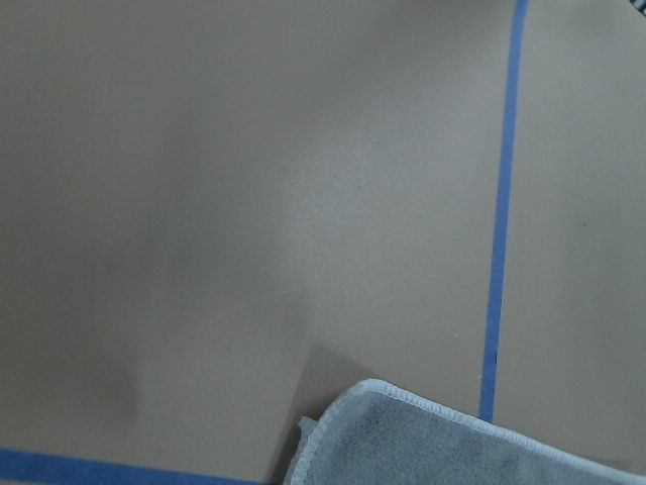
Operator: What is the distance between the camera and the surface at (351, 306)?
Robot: 23.4 cm
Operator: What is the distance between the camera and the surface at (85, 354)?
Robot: 18.1 cm
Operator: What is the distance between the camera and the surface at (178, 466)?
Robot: 18.8 cm
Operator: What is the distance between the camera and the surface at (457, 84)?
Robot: 29.4 cm
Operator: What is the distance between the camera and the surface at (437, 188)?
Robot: 27.2 cm
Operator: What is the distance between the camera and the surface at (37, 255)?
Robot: 18.0 cm
